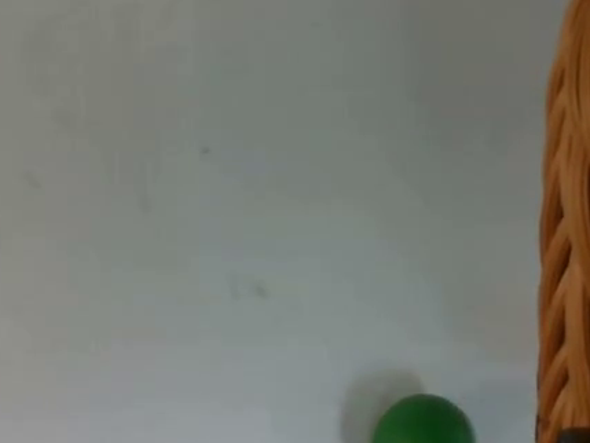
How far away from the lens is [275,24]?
346mm

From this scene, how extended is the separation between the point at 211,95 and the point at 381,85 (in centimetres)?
7.7

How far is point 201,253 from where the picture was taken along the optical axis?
33.1cm

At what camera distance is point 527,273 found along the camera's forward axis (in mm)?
395

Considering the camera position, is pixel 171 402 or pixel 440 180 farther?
pixel 440 180

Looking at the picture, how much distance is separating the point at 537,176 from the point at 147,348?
199mm

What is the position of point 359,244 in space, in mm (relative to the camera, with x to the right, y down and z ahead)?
(28, 10, 359)

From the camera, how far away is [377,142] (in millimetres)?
364

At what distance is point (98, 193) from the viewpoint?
315mm

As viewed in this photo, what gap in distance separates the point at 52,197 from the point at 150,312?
0.183 ft

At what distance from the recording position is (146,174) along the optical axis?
1.059 ft

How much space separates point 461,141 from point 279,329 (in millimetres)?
121

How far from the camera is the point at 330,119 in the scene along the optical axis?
355mm

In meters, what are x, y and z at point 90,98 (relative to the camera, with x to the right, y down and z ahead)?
(-0.075, -0.045, 0.315)

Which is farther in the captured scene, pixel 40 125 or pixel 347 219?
pixel 347 219

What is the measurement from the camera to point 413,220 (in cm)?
37.0

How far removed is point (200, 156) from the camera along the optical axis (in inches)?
13.06

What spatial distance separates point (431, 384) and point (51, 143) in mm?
190

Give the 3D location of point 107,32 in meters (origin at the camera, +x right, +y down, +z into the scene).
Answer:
(-0.069, -0.070, 0.318)

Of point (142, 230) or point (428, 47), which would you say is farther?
point (428, 47)

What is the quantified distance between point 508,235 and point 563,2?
116 mm
